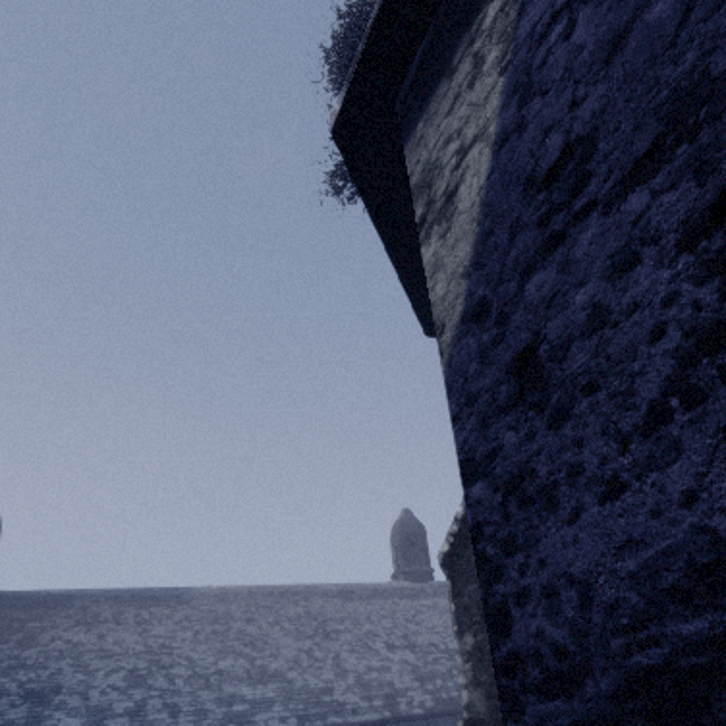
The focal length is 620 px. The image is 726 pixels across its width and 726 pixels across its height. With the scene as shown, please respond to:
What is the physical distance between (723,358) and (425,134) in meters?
3.51

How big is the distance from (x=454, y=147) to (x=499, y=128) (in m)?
0.60

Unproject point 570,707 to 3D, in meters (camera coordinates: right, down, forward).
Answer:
(0.96, 1.59, 2.66)

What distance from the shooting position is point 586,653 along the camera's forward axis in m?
2.62

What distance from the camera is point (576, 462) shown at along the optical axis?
2.87 meters

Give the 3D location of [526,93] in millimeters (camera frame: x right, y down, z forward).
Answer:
(1004, -1610, 3754)

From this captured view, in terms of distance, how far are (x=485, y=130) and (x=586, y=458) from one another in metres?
2.42

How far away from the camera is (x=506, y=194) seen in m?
3.80

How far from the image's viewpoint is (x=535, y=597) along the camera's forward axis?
300 centimetres

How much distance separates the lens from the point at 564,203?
3.24 meters

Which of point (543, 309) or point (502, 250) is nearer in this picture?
point (543, 309)

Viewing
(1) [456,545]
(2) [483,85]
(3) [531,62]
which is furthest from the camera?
(1) [456,545]

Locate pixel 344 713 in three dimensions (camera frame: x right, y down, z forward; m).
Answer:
(-0.54, 12.04, 20.56)

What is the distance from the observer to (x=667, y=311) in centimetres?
249

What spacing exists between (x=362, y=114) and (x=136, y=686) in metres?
21.0

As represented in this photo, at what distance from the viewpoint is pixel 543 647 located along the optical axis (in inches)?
114

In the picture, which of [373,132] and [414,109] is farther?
[373,132]

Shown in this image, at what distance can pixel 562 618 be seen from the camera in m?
2.80

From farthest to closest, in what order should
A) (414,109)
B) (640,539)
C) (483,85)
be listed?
(414,109), (483,85), (640,539)

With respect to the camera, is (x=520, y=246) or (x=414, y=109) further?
(x=414, y=109)

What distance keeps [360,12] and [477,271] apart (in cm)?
289

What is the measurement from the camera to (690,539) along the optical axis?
2213 millimetres

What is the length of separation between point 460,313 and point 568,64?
61.8 inches
